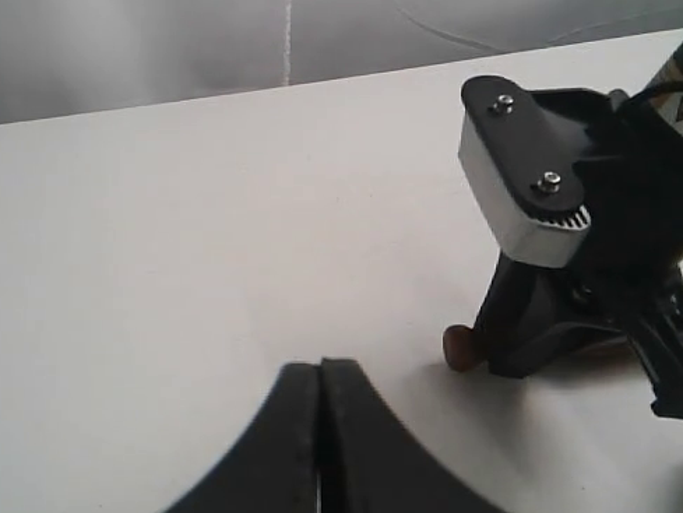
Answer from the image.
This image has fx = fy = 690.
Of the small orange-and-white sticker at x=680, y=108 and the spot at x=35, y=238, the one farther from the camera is the spot at x=35, y=238.
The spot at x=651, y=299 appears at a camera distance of 0.270 meters.
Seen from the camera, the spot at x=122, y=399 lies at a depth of 0.383 meters.
